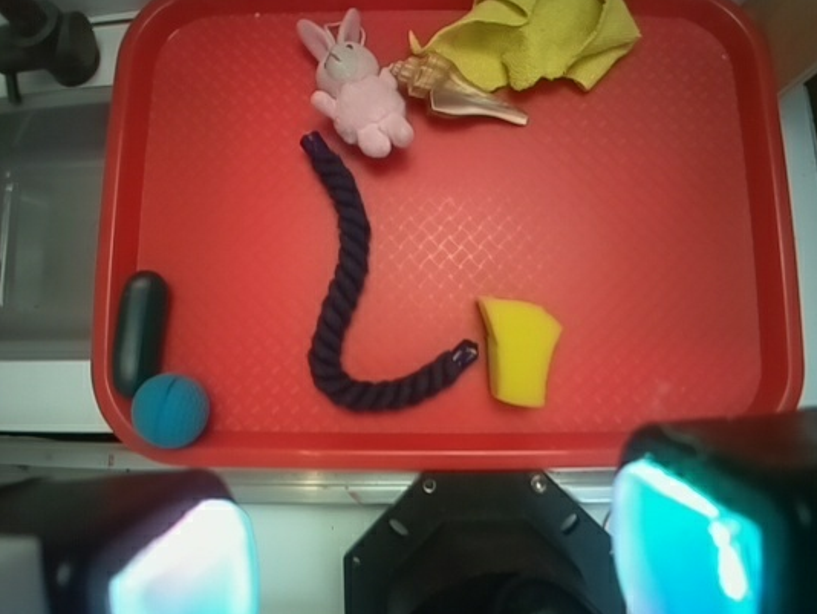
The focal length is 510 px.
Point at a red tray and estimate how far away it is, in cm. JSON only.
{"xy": [631, 207], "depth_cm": 29.9}
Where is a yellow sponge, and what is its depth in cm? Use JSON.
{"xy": [519, 351], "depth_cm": 27.8}
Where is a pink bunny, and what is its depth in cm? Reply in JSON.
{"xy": [358, 92], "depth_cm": 27.0}
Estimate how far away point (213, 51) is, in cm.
29.9
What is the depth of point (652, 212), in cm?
29.9
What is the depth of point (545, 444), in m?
0.28
